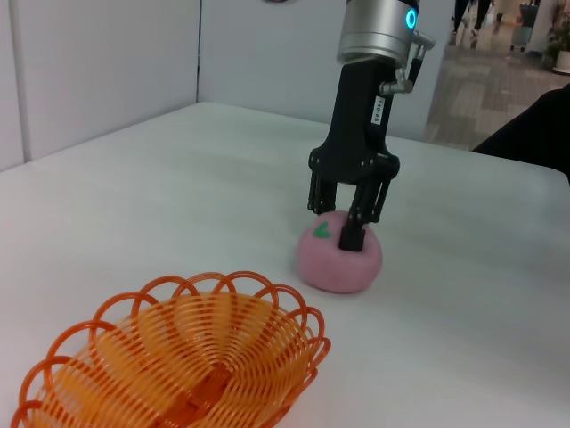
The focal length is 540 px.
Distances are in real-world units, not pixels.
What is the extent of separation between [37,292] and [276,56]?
588 millimetres

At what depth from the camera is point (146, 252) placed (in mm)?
463

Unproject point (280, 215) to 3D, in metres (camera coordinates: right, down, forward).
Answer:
(0.001, -0.001, 0.549)

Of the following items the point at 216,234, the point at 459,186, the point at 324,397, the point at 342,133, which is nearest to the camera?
the point at 324,397

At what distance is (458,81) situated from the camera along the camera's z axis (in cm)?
372.0

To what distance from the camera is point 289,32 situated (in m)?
0.85

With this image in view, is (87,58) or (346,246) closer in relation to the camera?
(346,246)

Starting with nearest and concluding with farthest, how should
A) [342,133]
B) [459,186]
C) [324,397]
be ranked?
[324,397], [342,133], [459,186]

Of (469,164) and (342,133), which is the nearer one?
(342,133)

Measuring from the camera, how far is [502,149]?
985mm

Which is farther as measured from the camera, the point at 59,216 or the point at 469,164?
the point at 469,164

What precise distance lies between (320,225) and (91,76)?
40.5 centimetres

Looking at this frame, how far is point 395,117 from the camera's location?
843 millimetres

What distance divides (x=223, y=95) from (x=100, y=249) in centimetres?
52.1

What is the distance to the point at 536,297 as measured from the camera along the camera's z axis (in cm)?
44.5

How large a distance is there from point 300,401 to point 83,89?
1.663ft

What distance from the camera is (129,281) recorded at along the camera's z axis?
421 millimetres

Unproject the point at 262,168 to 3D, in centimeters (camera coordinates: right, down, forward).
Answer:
(-2.1, -6.0, 67.2)

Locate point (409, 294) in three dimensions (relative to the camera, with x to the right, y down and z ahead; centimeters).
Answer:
(10.4, 6.3, 43.4)

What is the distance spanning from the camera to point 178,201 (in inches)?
22.17

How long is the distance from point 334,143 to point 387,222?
0.17m

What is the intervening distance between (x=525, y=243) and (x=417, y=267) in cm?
13.4

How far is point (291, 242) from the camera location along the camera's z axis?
1.631ft
